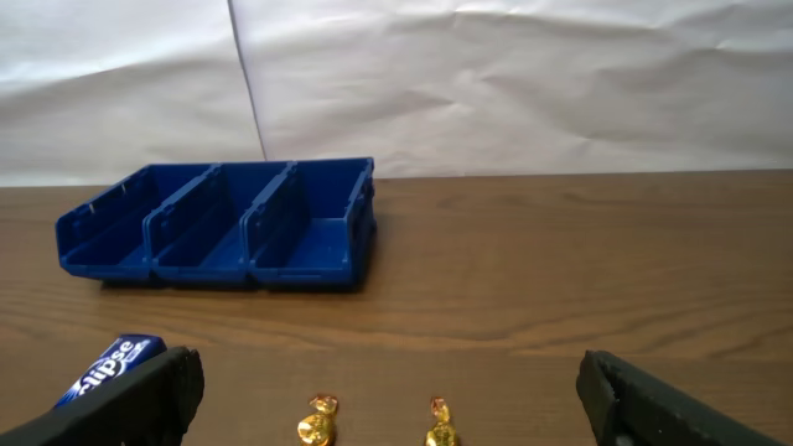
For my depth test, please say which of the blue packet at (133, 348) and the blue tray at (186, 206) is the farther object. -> The blue tray
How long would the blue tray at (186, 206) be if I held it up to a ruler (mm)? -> 317 mm
